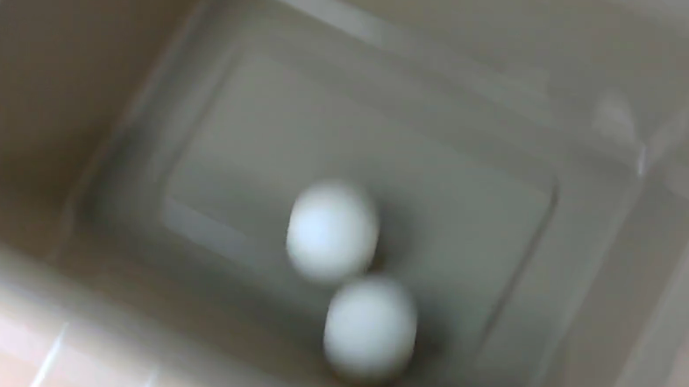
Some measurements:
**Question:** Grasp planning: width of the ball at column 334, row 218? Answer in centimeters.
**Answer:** 3.8 centimetres

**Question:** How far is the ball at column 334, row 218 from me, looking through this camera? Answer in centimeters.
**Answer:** 33.8 centimetres

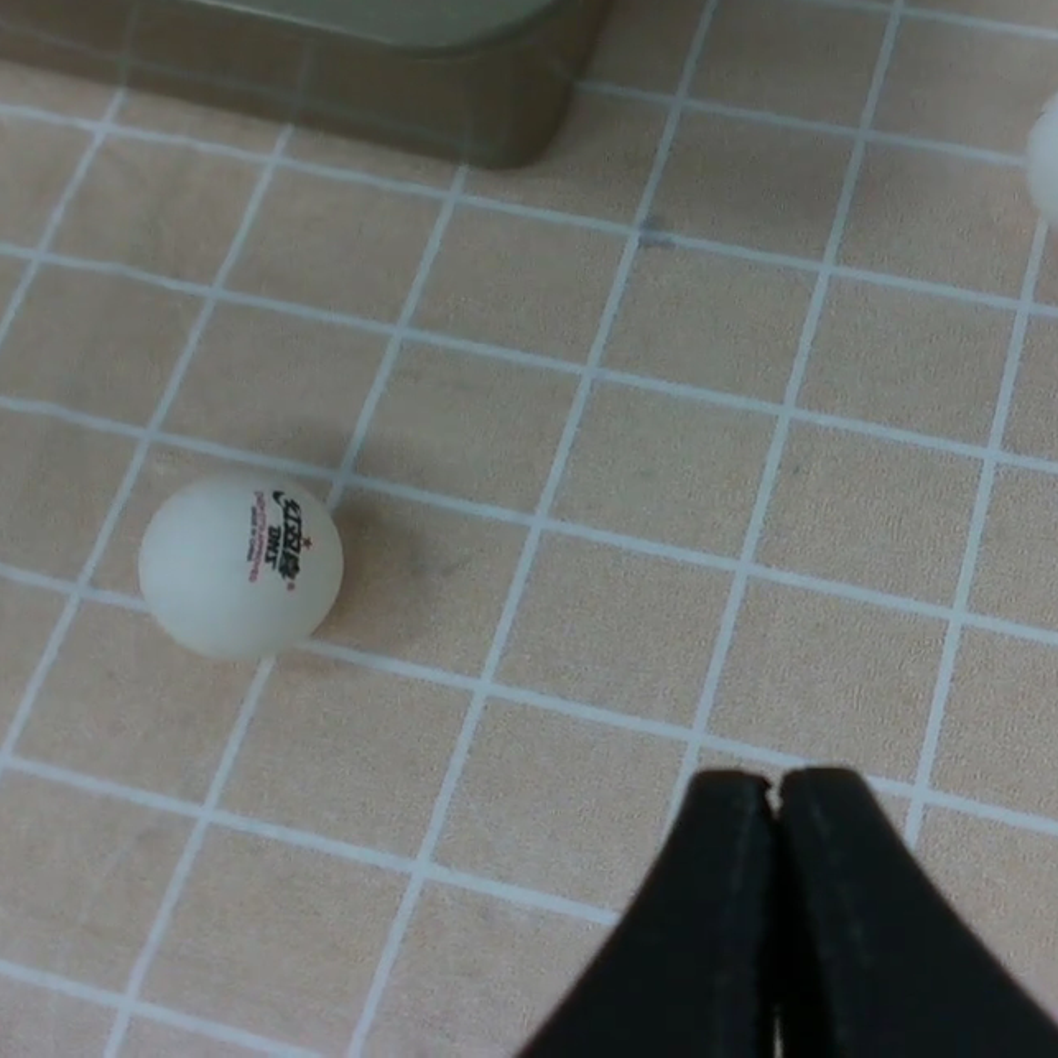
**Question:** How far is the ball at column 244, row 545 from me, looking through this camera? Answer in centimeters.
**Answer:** 29.6 centimetres

